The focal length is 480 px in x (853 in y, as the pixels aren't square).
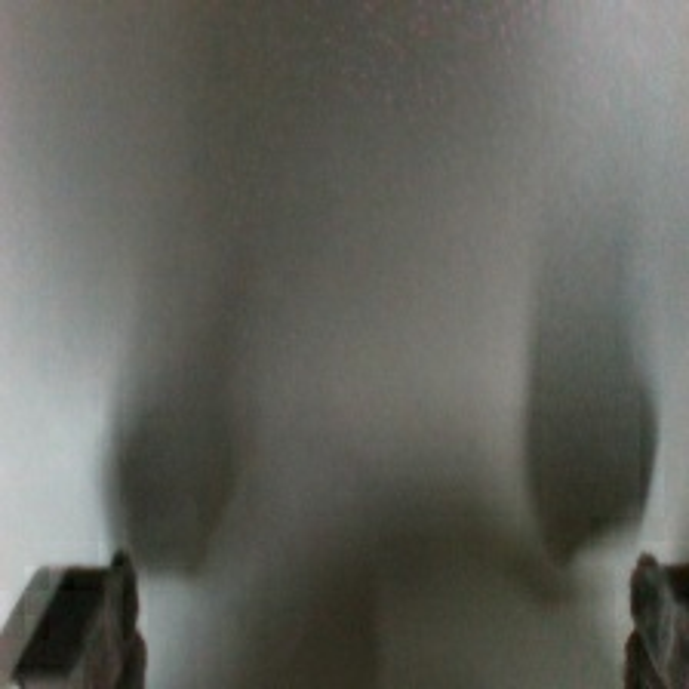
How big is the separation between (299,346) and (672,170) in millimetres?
60

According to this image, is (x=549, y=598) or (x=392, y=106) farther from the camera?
(x=549, y=598)

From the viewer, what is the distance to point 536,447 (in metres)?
0.086

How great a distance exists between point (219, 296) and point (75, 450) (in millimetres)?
31

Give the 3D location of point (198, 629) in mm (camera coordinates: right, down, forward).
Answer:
(-29, 31, 93)

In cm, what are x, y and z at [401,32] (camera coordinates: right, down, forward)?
(0.7, -2.5, 6.9)

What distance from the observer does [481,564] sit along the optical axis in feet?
0.299

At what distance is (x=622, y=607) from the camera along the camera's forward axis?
94 mm

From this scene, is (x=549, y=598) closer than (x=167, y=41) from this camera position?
No

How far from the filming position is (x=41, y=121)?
0.233ft

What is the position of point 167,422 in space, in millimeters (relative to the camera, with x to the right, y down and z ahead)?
(-31, 8, 83)

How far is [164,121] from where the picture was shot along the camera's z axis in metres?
0.072

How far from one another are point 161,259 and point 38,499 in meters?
0.035

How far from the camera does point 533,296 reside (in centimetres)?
7.9

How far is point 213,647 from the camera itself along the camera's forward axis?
0.094 m

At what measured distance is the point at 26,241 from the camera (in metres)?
0.075

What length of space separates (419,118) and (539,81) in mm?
18

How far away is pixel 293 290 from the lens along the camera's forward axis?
0.078 metres

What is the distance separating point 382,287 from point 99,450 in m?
0.051
